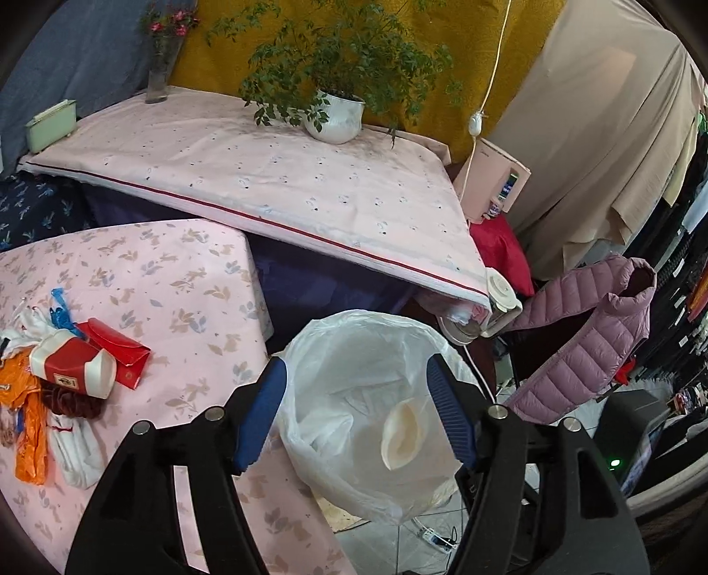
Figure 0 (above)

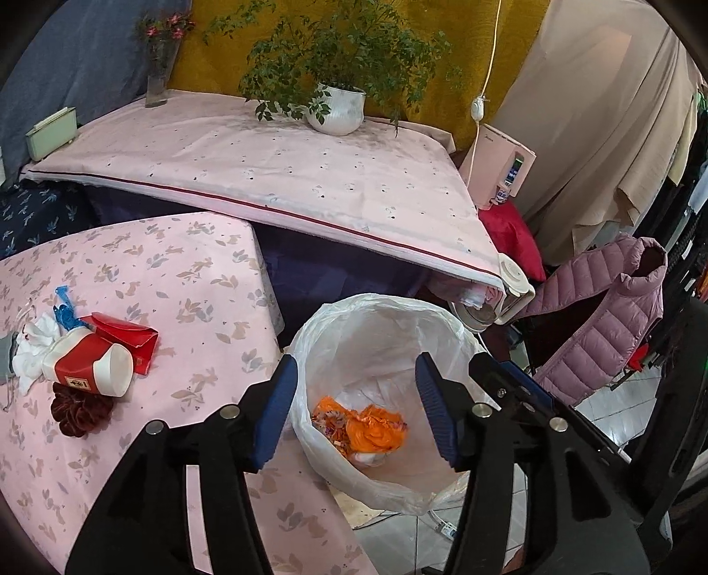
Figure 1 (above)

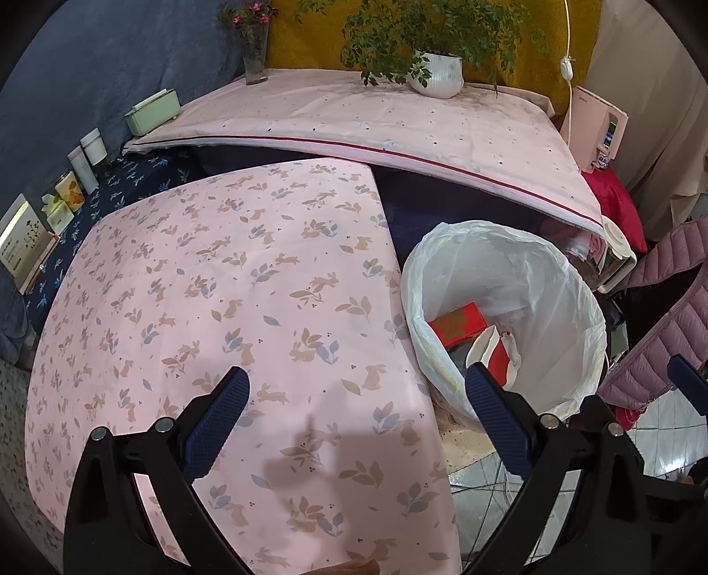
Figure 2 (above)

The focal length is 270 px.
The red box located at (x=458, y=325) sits 38.2 centimeters from the camera.
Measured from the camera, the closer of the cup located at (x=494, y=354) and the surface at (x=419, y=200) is the cup located at (x=494, y=354).
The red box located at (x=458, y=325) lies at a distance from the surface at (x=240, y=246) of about 32.6 centimeters.
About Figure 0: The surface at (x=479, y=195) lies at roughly 70.7 centimeters from the camera.
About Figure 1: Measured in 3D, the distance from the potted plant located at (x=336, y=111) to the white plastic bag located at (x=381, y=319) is 55.1 centimeters.
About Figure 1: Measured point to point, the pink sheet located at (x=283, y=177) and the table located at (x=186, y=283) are 25.0 centimeters apart.
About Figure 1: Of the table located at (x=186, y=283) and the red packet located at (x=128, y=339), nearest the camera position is the red packet.
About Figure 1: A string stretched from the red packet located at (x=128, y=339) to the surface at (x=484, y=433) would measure 28.6 centimeters.
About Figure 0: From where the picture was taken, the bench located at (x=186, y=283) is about 30.1 centimeters away.
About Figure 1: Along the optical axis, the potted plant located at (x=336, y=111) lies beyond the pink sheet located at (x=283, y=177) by 15.7 centimeters.
